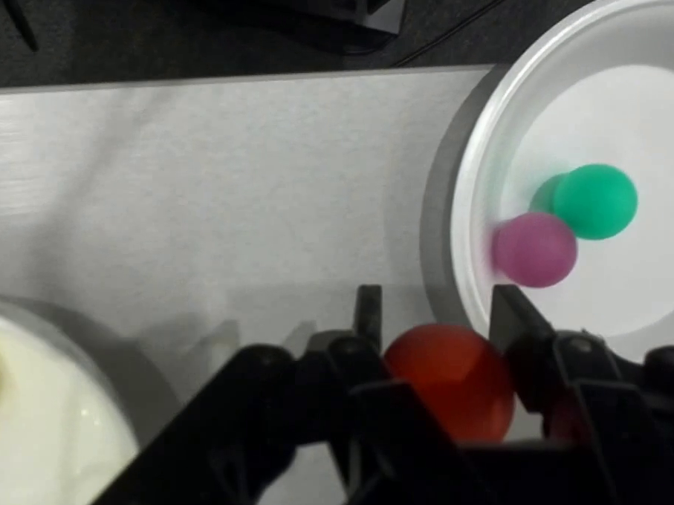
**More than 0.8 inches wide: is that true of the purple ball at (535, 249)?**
Yep.

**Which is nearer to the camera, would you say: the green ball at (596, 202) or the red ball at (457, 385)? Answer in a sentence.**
Checking the green ball at (596, 202) against the red ball at (457, 385), the one with less depth is the red ball.

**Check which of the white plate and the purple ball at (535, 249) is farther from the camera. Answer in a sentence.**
Comparing how far the white plate and the purple ball at (535, 249) are from the camera, the farther is the white plate.

